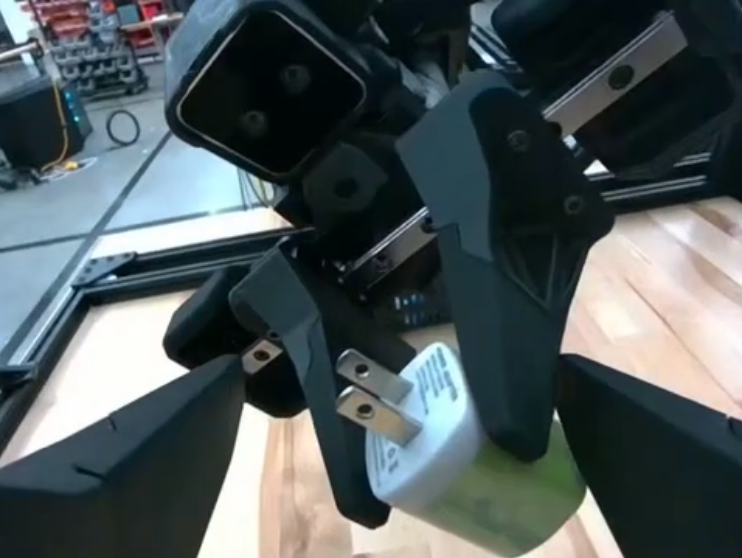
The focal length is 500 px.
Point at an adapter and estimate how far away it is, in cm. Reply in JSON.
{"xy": [446, 476], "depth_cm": 8.8}
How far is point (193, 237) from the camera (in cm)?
63.9
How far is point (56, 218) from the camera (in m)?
3.147
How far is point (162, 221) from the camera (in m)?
2.874
